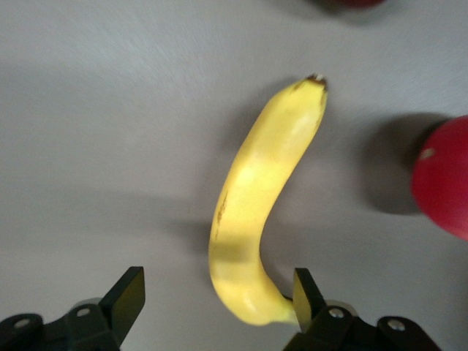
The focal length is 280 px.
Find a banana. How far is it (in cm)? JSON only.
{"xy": [281, 133], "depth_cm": 16.7}
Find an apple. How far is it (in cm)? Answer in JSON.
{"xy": [439, 178], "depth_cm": 15.8}
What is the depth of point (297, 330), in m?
0.252
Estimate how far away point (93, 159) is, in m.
0.215
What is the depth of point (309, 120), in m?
0.166
